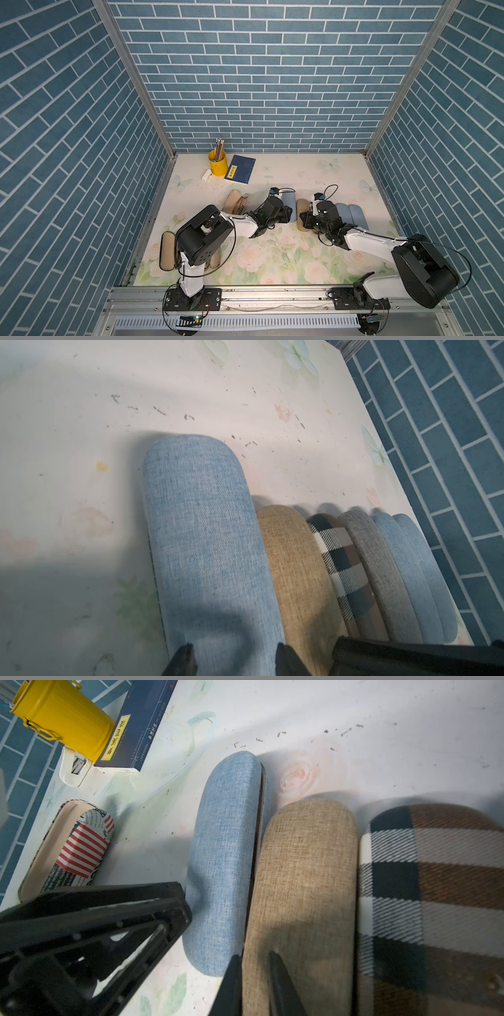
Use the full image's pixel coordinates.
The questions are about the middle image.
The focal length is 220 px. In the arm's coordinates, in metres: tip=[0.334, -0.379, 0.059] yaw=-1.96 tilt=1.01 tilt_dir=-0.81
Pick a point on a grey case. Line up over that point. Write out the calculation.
Grey case: at (368, 552)
Spot straight below the gripper: (228, 648)
Error right in the picture: about 0.150 m
Error up in the picture: about 0.067 m
Picture right, in the arm's axes = (cos(yaw), sin(yaw)) = (cos(-1.96), sin(-1.96)) = (-0.379, -0.925)
Picture up, in the arm's axes = (-sin(yaw), cos(yaw)) = (0.925, -0.379)
Move = error right * picture right + error up * picture up = 0.150 * (-0.379, -0.925) + 0.067 * (0.925, -0.379) = (0.005, -0.164) m
New position = tip + move = (0.334, -0.379) + (0.005, -0.164) = (0.339, -0.543) m
Length of the move = sqrt(0.005^2 + (-0.164)^2) = 0.164 m
Lined up before the move (within 0.02 m)? 0.164 >= 0.02, so no
